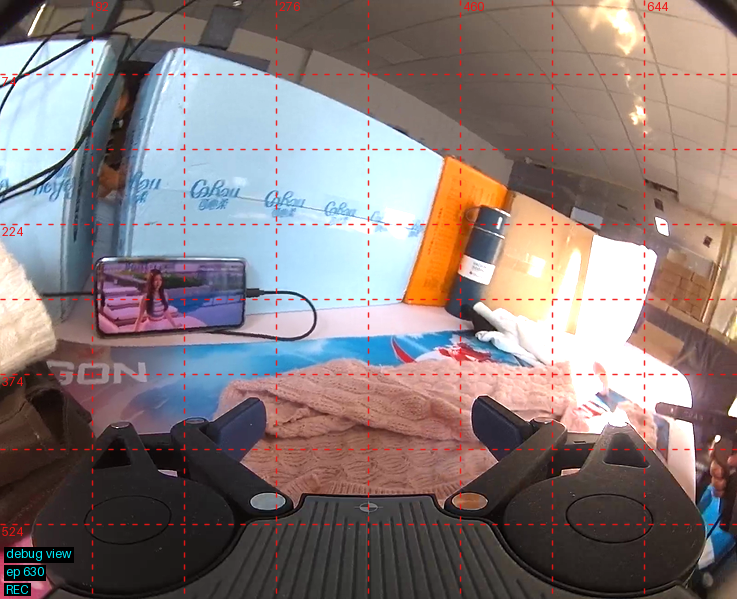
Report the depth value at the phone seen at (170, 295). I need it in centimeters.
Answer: About 28.8 centimeters.
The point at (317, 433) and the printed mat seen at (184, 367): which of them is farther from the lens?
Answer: The printed mat seen at (184, 367).
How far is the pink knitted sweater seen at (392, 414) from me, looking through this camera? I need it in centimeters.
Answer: About 24.6 centimeters.
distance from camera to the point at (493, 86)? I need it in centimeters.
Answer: About 300.9 centimeters.
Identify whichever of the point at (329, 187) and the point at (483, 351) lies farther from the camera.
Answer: The point at (483, 351).
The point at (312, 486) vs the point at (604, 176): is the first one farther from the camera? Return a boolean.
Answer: False
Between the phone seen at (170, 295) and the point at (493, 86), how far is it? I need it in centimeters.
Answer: About 403.4 centimeters.
